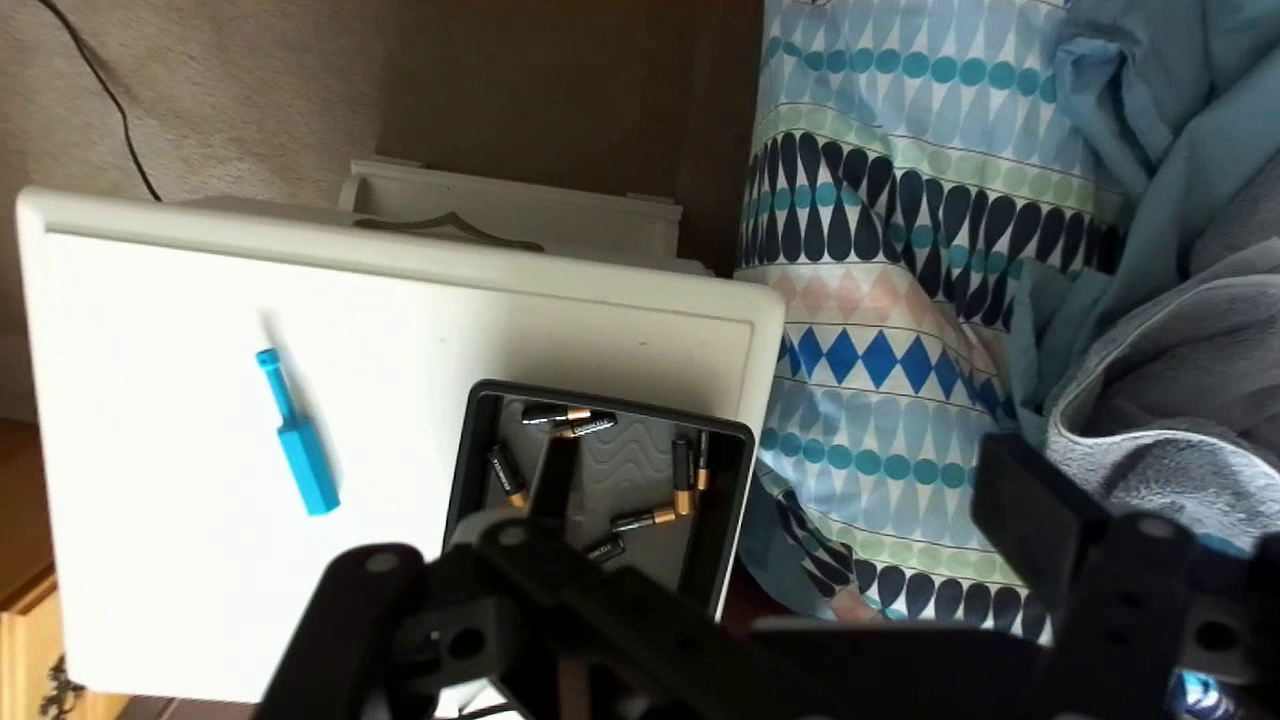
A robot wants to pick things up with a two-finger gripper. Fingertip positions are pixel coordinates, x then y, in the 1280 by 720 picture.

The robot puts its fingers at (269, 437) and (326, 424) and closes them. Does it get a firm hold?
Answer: Yes

